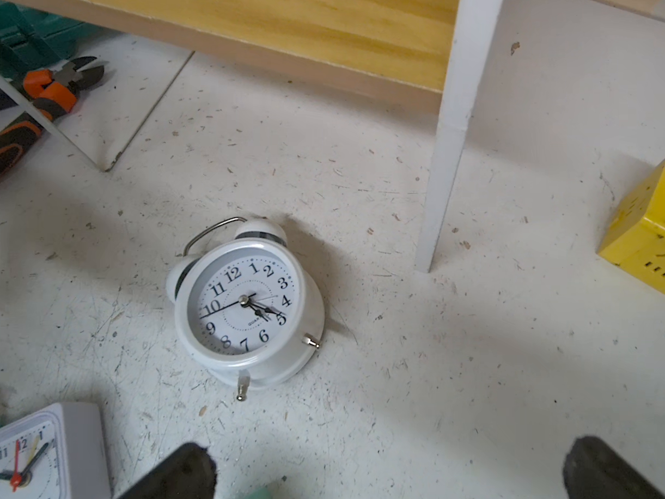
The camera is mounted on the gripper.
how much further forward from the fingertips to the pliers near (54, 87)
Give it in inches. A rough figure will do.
approx. 11 inches

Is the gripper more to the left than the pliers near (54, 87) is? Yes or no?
no

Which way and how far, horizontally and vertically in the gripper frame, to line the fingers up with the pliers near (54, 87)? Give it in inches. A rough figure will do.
left by 12 inches, up by 3 inches

